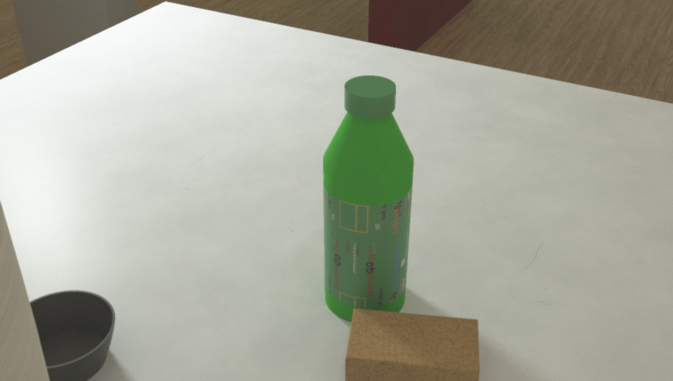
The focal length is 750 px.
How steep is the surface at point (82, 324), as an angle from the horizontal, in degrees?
69

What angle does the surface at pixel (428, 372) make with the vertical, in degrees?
0

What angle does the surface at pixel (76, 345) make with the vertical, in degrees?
90

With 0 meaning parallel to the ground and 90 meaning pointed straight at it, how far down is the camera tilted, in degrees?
33

